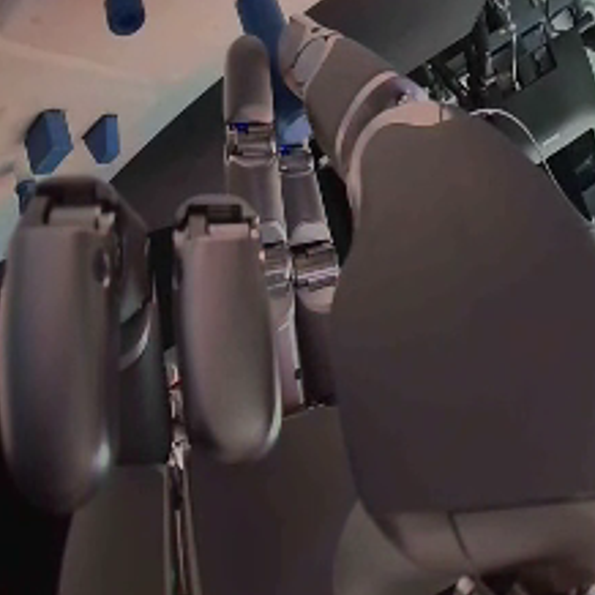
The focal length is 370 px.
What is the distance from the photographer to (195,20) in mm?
156

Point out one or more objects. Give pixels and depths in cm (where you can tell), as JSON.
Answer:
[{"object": "small blue peg", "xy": [266, 31]}, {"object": "blocks", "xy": [47, 140], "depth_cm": 14.7}]

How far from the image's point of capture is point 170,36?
156 mm

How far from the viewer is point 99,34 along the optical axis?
12.6 cm

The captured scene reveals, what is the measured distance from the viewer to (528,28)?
1012mm

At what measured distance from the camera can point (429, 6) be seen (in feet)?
1.05

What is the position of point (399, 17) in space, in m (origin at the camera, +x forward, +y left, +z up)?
(0.306, -0.097, 0.220)

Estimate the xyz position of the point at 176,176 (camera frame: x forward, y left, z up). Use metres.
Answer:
(0.372, 0.130, 0.097)

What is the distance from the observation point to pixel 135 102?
19.2 centimetres

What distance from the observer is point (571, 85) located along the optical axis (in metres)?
1.03

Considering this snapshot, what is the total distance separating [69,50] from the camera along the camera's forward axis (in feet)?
0.41
